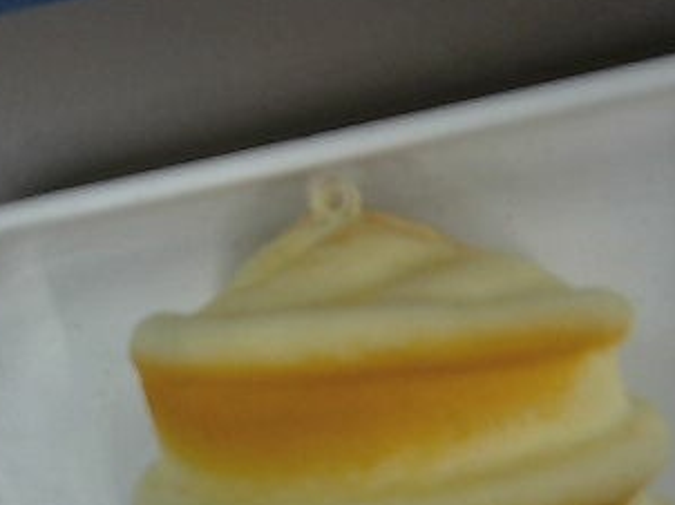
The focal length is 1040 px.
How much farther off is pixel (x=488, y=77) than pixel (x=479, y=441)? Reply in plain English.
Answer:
Compared with pixel (x=479, y=441), pixel (x=488, y=77) is farther from the lens by 2.6 cm.
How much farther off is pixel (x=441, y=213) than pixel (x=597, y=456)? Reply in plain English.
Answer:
Compared with pixel (x=597, y=456), pixel (x=441, y=213) is farther from the lens by 2.6 cm.
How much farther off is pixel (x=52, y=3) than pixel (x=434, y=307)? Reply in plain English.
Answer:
Compared with pixel (x=434, y=307), pixel (x=52, y=3) is farther from the lens by 2.9 cm.
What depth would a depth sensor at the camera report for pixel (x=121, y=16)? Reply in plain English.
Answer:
In this image, the depth of pixel (x=121, y=16) is roughly 13.7 cm.
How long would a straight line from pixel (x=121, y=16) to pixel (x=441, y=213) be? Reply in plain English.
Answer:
The distance separating pixel (x=121, y=16) and pixel (x=441, y=213) is roughly 4.9 cm.
